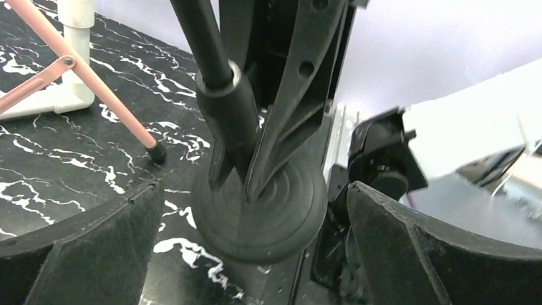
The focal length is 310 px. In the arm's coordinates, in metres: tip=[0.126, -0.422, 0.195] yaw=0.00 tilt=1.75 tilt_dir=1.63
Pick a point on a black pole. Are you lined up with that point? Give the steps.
Black pole: pixel (201, 22)
Spot straight below the gripper: below the picture
Offset right in the picture ≈ -0.039 m
Offset up in the picture ≈ -0.005 m (measured parallel to the ground, though from here the point appears above the landing spot)
Picture right, in the arm's axes = (cos(yaw), sin(yaw)) = (cos(0.00), sin(0.00)) = (1.000, 0.000)
Picture up, in the arm's axes = (-sin(yaw), cos(yaw)) = (0.000, 1.000)
Move = offset right · picture right + offset up · picture up = -0.039 · (1.000, 0.000) + (-0.005) · (0.000, 1.000) = (-0.039, -0.005) m
Goal = tip + move = (0.126, -0.422) + (-0.039, -0.005) = (0.087, -0.427) m
Length of the move = √((-0.039)² + (-0.005)²) = 0.039 m
Lined up (within 0.02 m)? 0.039 ≥ 0.02, so no
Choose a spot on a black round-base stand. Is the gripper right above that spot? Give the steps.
Black round-base stand: pixel (258, 233)
Spot straight below the gripper: below the picture
Offset right in the picture ≈ 0.027 m
Offset up in the picture ≈ 0.032 m
Picture right, in the arm's axes = (cos(yaw), sin(yaw)) = (cos(0.00), sin(0.00)) = (1.000, 0.000)
Picture up, in the arm's axes = (-sin(yaw), cos(yaw)) = (0.000, 1.000)
Move = offset right · picture right + offset up · picture up = 0.027 · (1.000, 0.000) + 0.032 · (0.000, 1.000) = (0.027, 0.032) m
Goal = tip + move = (0.126, -0.422) + (0.027, 0.032) = (0.153, -0.390) m
Length of the move = √(0.027² + 0.032²) = 0.042 m
Lined up (within 0.02 m)? 0.042 ≥ 0.02, so no
